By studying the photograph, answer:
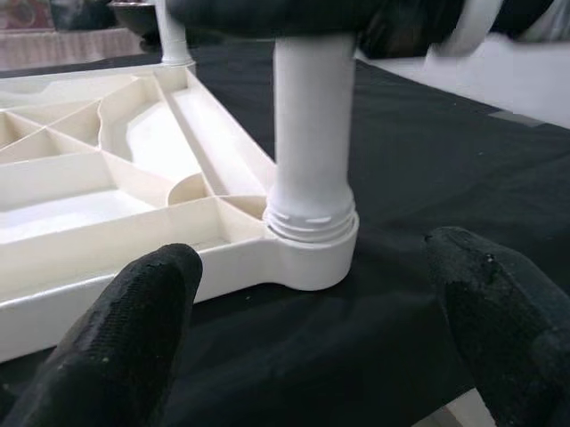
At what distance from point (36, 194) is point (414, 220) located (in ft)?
0.964

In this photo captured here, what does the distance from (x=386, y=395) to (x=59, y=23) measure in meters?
1.325

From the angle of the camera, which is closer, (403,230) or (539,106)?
(403,230)

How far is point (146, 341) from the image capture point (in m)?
0.068

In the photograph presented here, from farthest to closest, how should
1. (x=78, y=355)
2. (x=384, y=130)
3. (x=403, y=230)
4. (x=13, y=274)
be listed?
(x=384, y=130), (x=403, y=230), (x=13, y=274), (x=78, y=355)

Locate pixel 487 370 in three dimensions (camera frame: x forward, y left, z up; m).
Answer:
(0.073, -0.041, -0.032)

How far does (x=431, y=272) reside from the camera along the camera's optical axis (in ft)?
0.312

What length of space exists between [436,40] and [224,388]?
0.557 ft

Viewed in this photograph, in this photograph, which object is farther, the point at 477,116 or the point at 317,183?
the point at 477,116

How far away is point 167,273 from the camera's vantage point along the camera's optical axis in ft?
0.260

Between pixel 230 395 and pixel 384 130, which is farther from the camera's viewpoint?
pixel 384 130

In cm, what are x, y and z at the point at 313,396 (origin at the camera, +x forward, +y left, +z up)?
(16.8, -1.2, -8.5)

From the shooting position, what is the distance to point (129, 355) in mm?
62

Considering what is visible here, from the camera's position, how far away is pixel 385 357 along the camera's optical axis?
0.606 ft

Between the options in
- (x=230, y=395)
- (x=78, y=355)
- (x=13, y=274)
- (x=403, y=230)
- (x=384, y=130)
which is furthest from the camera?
(x=384, y=130)

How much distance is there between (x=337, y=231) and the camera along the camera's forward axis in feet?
0.637

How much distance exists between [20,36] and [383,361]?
1333 mm

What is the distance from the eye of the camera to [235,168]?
1.064ft

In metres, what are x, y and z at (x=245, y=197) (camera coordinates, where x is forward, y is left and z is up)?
(0.227, 0.026, 0.011)

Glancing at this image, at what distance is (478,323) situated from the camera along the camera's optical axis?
2.95 inches

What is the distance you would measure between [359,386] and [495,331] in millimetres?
127

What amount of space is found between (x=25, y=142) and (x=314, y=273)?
292 millimetres

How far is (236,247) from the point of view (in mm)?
189
